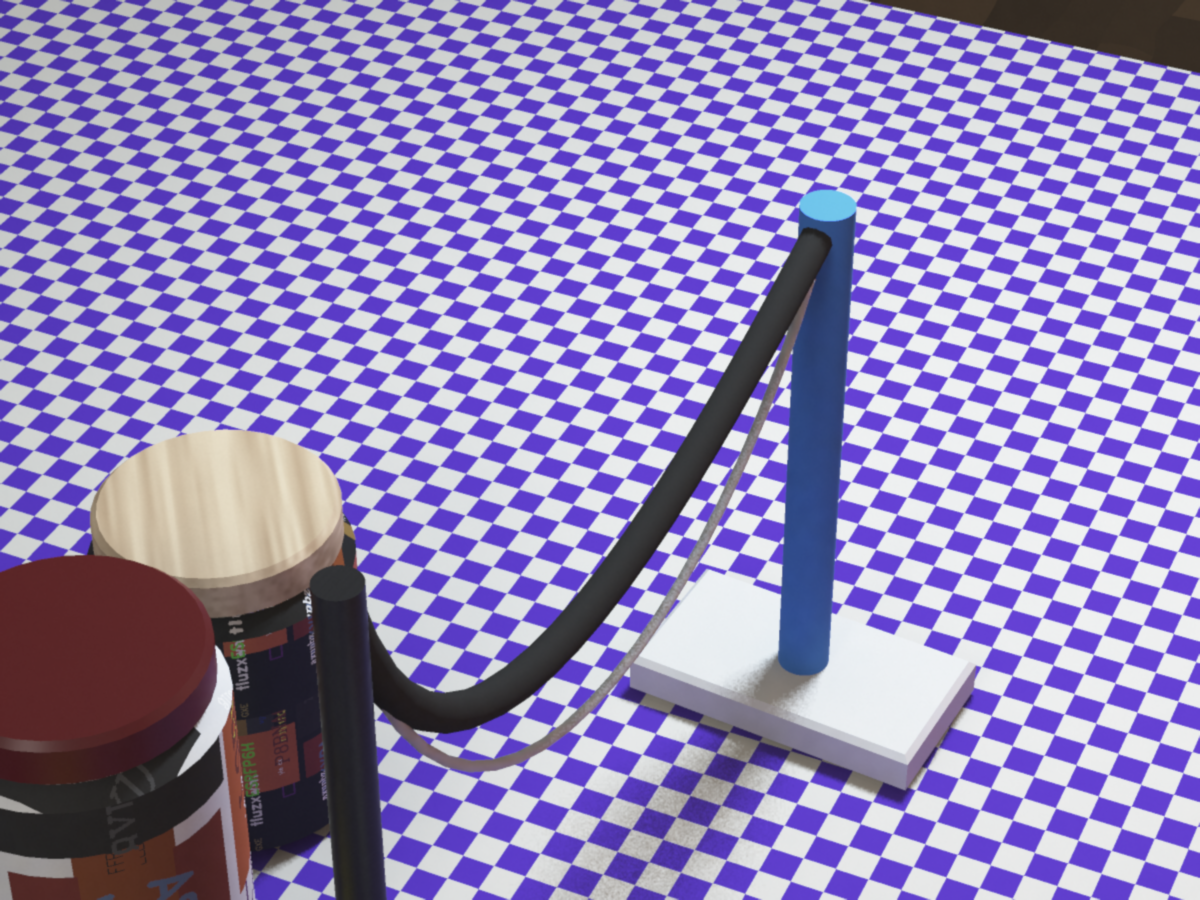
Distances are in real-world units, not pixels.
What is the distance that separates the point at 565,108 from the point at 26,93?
0.233 meters

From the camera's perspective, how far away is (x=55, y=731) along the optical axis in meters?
0.726

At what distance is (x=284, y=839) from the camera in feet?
2.929

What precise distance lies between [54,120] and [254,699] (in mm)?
462

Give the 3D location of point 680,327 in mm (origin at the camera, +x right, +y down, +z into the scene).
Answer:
(31, -47, 1121)

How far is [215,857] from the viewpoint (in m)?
0.771

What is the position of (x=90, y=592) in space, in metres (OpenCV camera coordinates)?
(-0.134, 0.038, 0.769)

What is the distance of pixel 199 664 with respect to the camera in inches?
29.38

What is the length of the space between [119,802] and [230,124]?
1.821 ft

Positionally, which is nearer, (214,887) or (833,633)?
(214,887)

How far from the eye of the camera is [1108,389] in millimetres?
1089

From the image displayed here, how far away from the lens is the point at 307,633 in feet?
2.794

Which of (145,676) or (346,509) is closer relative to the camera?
(145,676)

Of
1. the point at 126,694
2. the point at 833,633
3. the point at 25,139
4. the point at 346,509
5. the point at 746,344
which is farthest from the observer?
the point at 25,139

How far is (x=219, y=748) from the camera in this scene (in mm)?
757

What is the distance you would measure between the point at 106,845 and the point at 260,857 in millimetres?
160

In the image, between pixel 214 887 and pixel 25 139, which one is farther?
pixel 25 139

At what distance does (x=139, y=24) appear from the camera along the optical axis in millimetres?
1308

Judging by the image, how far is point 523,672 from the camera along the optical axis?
2.431ft

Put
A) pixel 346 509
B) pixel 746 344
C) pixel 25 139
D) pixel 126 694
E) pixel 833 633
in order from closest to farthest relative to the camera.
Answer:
pixel 126 694, pixel 746 344, pixel 833 633, pixel 346 509, pixel 25 139

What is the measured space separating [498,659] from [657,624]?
162mm

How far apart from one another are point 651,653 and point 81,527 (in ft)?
0.711

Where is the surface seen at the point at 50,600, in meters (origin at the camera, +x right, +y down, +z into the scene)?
(-0.144, 0.040, 0.766)
